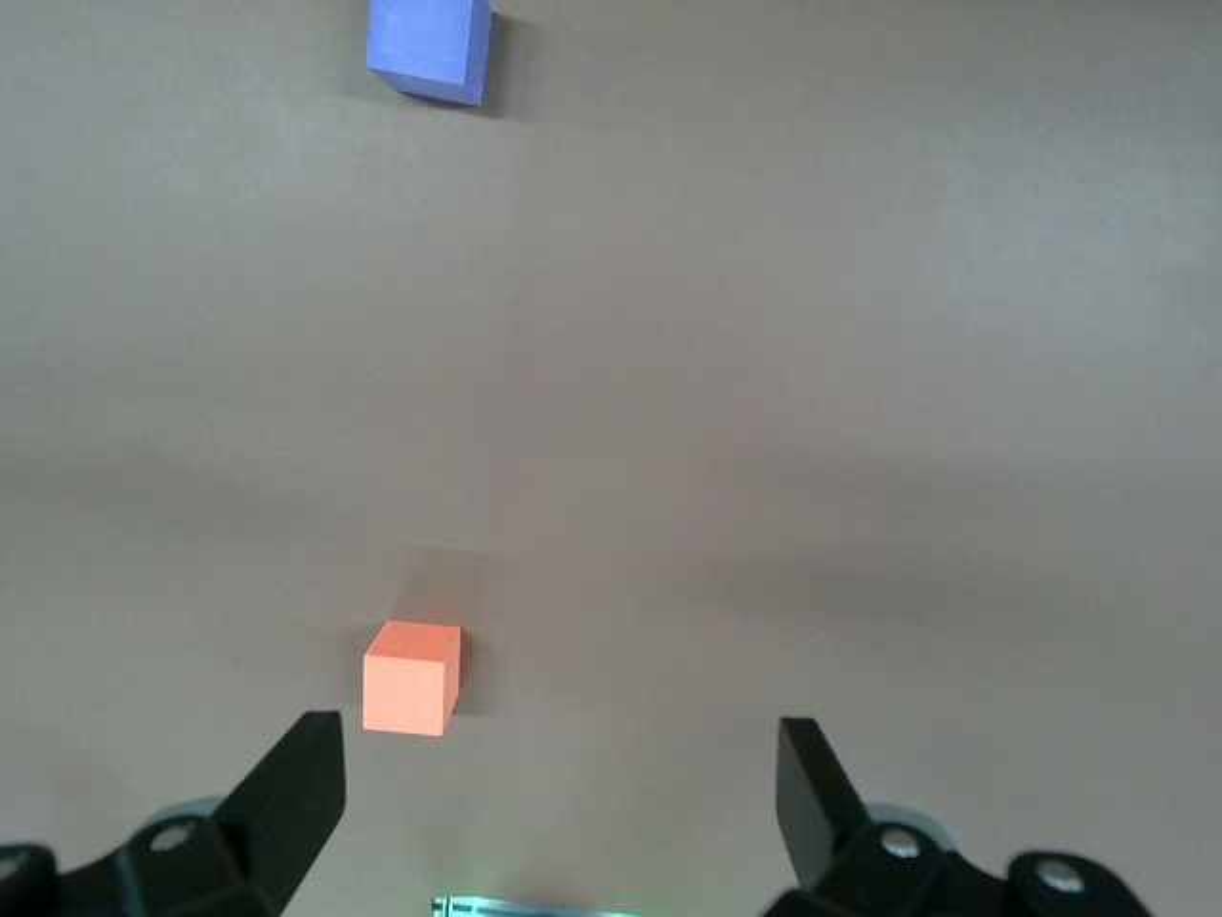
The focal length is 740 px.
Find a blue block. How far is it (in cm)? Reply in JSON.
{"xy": [426, 48], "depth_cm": 43.5}
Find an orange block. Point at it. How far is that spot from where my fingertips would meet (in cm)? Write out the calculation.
Where the fingertips would meet: at (567, 730), depth ≈ 16.4 cm
Orange block: at (409, 658), depth ≈ 54.7 cm
Ahead = object depth − fingertip depth = 54.7 − 16.4 = 38.3 cm
Right of the fingertips ≈ -14.2 cm
Down from the fingertips ≈ 8.6 cm
Total distance = √(ahead² + right² + down²) = √(38.3² + (-14.2)² + 8.6²) = 41.7 cm
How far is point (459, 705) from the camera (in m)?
0.616
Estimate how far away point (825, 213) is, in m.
0.518
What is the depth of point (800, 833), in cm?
13.1
